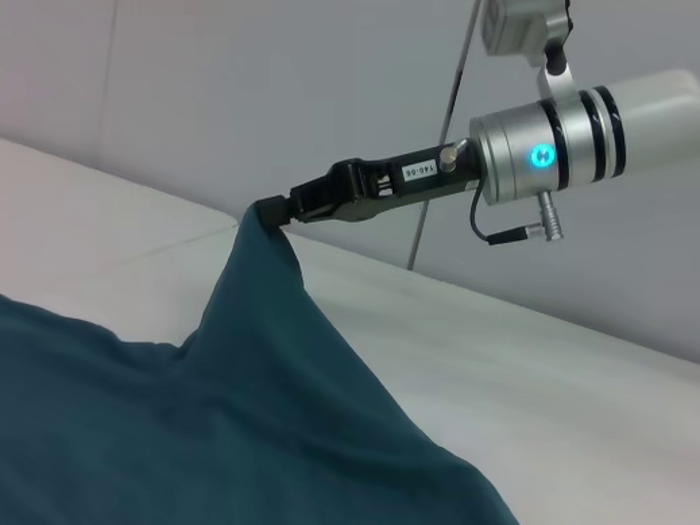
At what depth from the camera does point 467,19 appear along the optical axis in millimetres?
787

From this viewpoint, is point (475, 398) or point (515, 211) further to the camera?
point (515, 211)

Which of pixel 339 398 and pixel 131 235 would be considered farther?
pixel 131 235

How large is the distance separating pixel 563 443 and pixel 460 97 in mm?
388

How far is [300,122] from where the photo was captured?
2.825 ft

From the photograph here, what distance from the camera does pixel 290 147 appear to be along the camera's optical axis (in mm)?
871

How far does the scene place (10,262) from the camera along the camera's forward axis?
0.624 meters

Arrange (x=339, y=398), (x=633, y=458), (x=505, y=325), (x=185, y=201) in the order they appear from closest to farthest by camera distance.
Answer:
1. (x=339, y=398)
2. (x=633, y=458)
3. (x=505, y=325)
4. (x=185, y=201)

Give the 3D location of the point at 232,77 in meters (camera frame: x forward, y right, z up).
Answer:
(0.872, -0.124, 0.196)

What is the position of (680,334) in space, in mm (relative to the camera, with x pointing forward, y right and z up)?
(780, 310, -67)

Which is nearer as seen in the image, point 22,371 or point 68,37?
point 22,371

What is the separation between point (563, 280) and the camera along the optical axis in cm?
81.0

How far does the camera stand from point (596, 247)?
2.612ft

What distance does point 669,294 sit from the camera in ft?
2.554

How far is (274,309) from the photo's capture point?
48.6 centimetres

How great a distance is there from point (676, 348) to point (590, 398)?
205 mm

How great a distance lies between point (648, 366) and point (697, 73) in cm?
26.4

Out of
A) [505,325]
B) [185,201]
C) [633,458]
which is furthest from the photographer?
[185,201]

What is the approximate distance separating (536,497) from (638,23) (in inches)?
18.48

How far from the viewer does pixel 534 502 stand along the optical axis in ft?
1.510

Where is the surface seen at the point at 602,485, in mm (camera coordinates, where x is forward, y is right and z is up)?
(498, 151, -134)

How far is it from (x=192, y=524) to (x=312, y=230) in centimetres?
53.4

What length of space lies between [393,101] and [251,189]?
0.607ft
